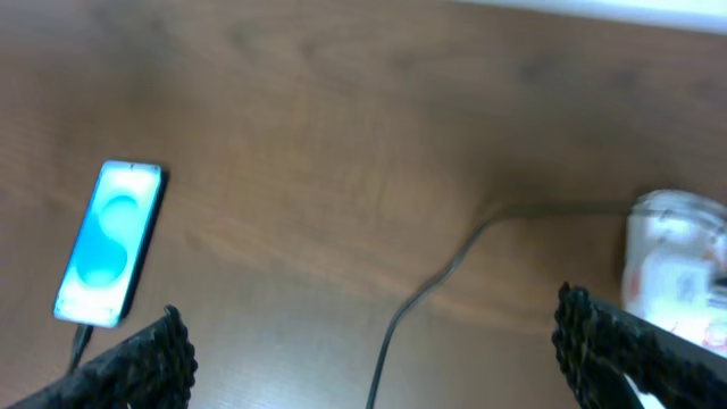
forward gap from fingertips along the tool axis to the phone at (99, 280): 22 cm
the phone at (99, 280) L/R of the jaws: left
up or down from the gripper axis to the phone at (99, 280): down
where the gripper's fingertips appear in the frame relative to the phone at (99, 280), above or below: below
